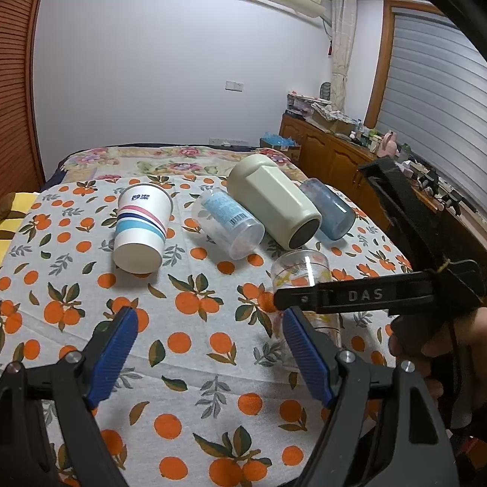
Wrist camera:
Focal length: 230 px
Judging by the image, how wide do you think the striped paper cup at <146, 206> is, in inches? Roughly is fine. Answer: Probably around 2 in.
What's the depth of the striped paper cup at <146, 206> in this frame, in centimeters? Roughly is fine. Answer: The depth is 23 cm.
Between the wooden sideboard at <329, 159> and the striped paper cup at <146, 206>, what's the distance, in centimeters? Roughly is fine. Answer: My estimate is 182 cm.
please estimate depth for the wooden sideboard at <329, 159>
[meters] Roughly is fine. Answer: Around 1.58 m.
